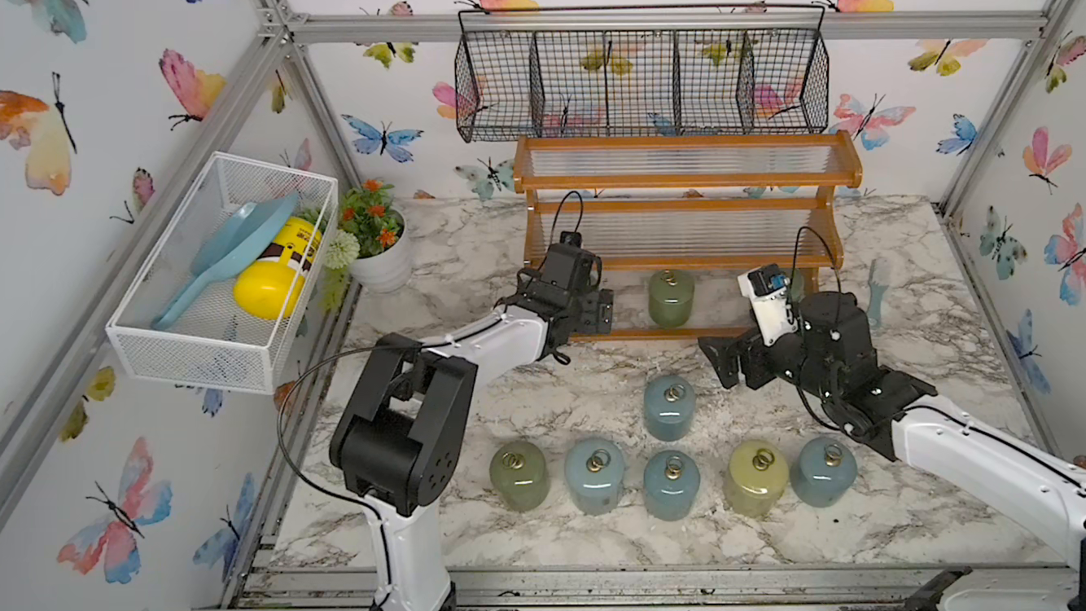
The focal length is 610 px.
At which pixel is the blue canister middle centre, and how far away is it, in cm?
(825, 468), 82.2 cm
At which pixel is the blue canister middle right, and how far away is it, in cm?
(669, 400), 87.3 cm
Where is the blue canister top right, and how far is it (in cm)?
(672, 479), 80.3 cm
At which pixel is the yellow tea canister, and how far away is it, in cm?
(757, 469), 80.6 cm
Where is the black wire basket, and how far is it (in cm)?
(536, 83), 100.8 cm
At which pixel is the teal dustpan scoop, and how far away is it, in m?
(272, 213), 0.710 m
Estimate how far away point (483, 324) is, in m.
0.643
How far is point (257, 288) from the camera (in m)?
0.712
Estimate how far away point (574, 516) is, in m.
0.861
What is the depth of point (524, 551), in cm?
83.1
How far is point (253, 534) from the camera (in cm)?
89.2
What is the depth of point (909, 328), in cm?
105.8
